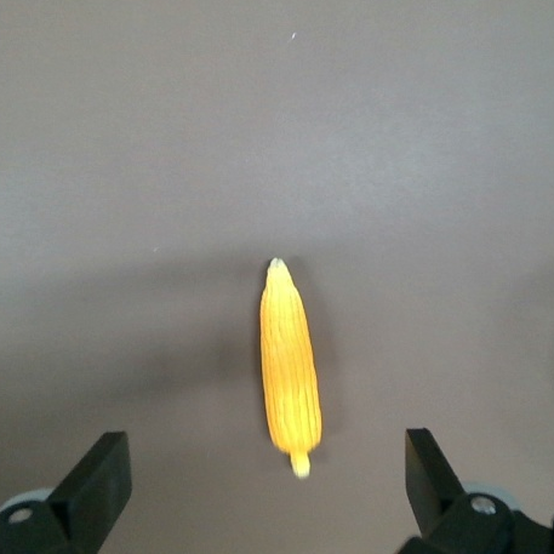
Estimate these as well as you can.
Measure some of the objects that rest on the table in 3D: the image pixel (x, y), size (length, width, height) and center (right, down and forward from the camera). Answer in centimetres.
- yellow corn cob: [290, 382]; [19.7, 4.7, 5.0]; [1.2, 8.6, 43.5] cm

